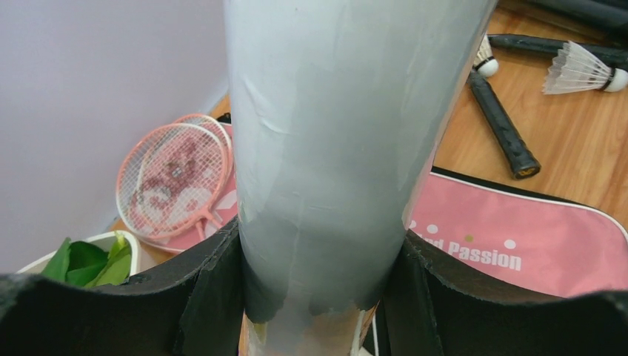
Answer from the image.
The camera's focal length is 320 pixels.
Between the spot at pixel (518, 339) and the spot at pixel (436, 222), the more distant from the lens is the spot at pixel (436, 222).
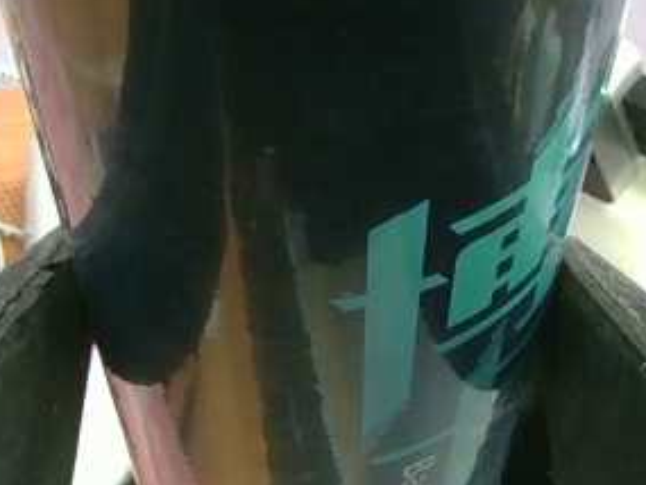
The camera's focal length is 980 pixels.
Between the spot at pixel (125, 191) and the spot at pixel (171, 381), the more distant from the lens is the spot at pixel (171, 381).
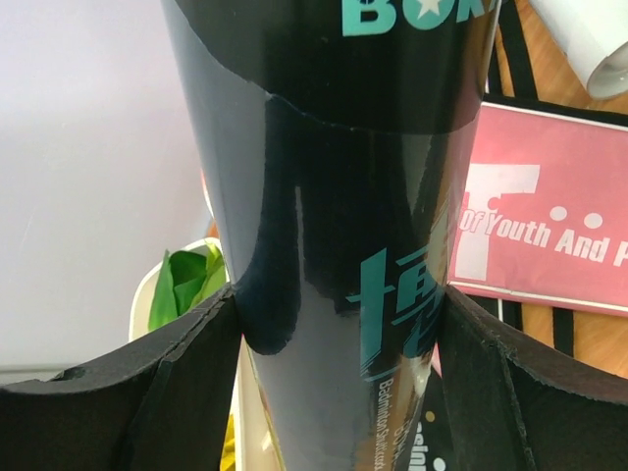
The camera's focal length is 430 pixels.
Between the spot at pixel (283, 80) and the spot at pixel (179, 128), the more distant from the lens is the spot at pixel (179, 128).
